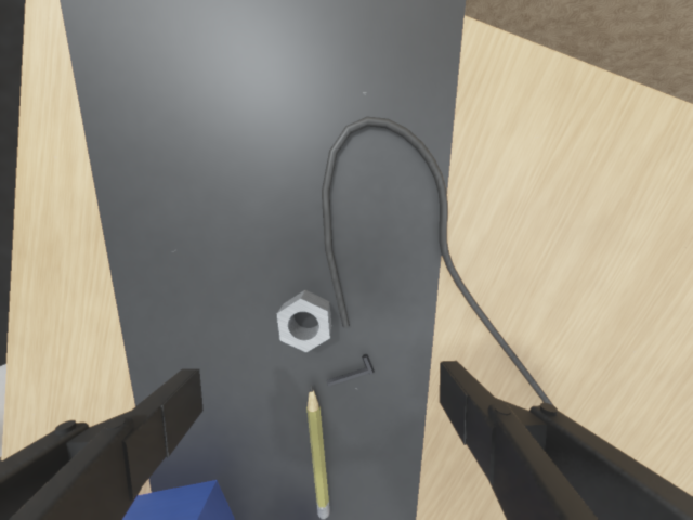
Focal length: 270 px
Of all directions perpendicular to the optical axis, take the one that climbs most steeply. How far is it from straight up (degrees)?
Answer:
77
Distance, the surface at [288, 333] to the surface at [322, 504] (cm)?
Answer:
15.3
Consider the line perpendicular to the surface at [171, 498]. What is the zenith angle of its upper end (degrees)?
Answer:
90
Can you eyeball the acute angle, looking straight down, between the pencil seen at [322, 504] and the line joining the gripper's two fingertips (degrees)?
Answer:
87
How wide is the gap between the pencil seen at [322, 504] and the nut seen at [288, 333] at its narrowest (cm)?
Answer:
3.4
